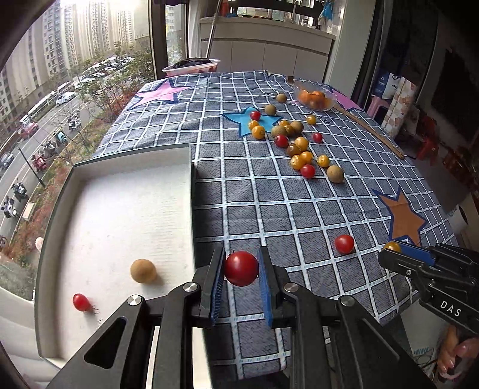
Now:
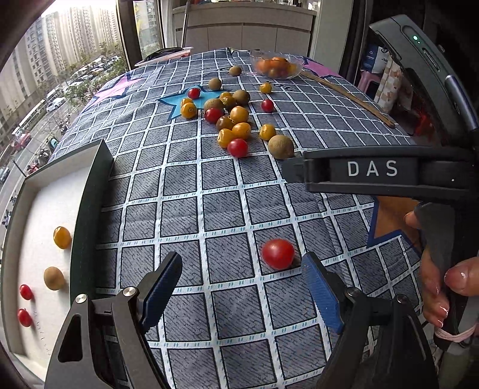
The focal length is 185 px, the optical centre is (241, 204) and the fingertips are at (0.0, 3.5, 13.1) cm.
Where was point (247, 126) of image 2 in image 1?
[310, 154]
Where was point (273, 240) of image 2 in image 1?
[341, 235]
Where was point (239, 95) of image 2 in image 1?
[296, 125]
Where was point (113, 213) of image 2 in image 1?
[211, 211]
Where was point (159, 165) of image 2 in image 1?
[247, 175]
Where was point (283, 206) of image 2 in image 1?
[341, 214]
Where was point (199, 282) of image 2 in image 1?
[298, 263]
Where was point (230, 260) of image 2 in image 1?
[315, 248]
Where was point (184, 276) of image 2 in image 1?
[287, 260]
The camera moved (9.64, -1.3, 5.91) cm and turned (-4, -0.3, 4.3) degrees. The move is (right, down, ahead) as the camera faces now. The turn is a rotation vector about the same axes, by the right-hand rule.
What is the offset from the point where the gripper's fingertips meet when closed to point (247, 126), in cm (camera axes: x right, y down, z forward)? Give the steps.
In image 1: (310, 154)
Lens distortion: too large to triangulate
Estimated depth ≈ 19.9 cm
Right of the camera ≈ 0.7 cm
Down from the camera ≈ -9.0 cm
Offset = (right, down, depth) - fingertips = (0.7, -9.0, 19.9) - (0.0, 3.5, 13.1) = (0.7, -12.5, 6.8) cm
If I closed now, would that point be between the fingertips? no
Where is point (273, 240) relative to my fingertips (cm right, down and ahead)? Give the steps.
In image 1: (341, 235)
Lens distortion: too large to triangulate
Estimated depth ≈ 13.0 cm
Right of the camera = (x - centre x) · depth / focal length = (273 - 241) · 13.0 / 185 = 2.2 cm
Down from the camera = (y - centre y) · depth / focal length = (240 - 204) · 13.0 / 185 = 2.5 cm
Offset = (right, down, depth) - fingertips = (2.2, 2.5, 13.0) - (0.0, 3.5, 13.1) = (2.2, -1.0, -0.1) cm
If I closed now, would that point be between the fingertips? maybe
